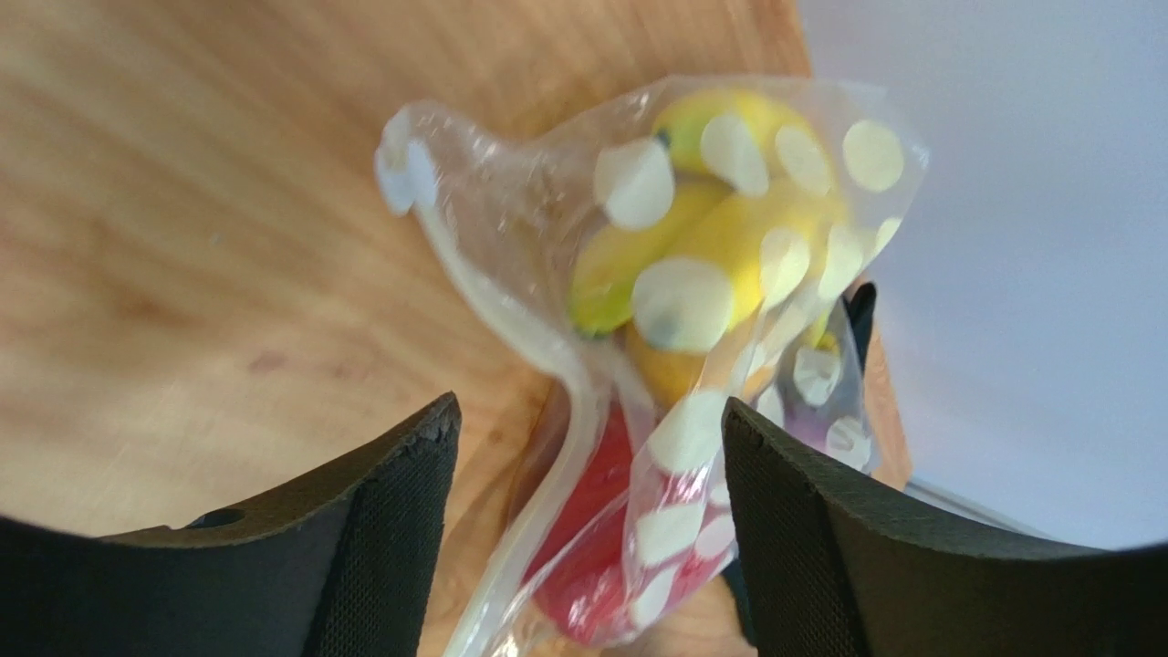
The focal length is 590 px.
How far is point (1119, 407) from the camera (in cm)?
45.1
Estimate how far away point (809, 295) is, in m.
0.21
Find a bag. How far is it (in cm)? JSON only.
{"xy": [654, 240], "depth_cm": 19.0}
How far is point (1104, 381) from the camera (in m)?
0.43
